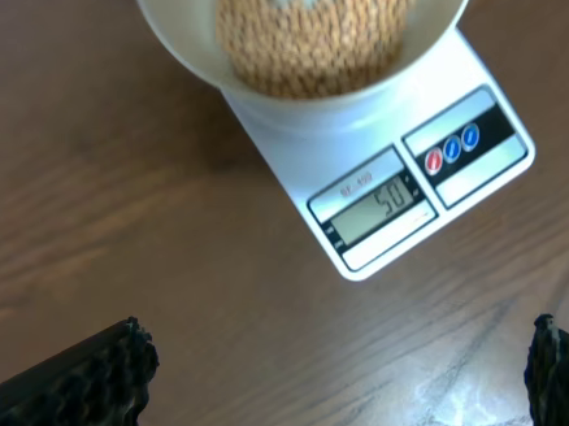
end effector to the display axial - 17.1 cm
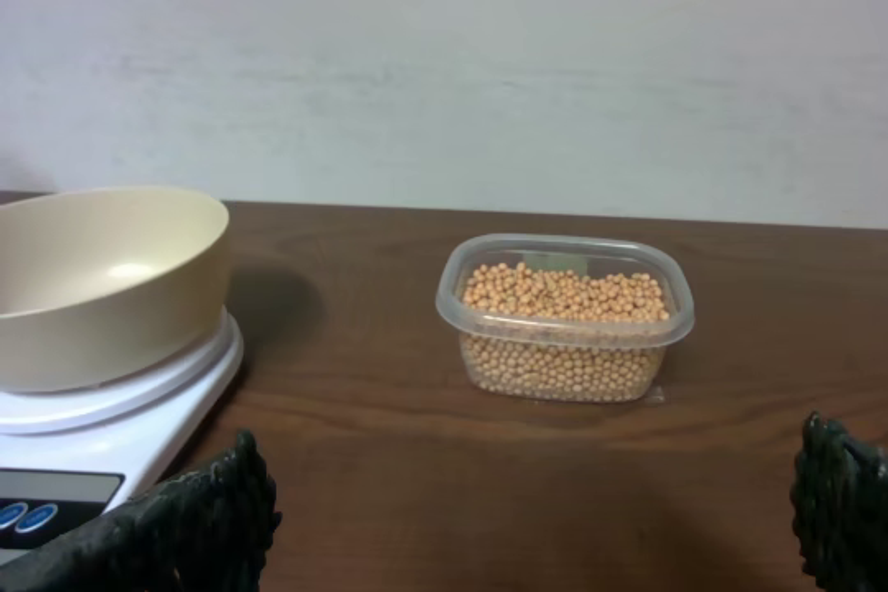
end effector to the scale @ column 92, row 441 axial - 15.1 cm
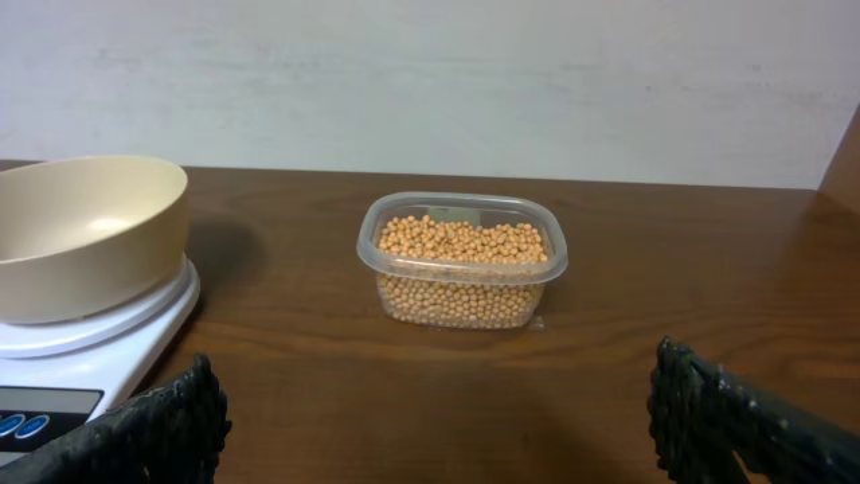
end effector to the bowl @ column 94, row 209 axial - 27.6 cm
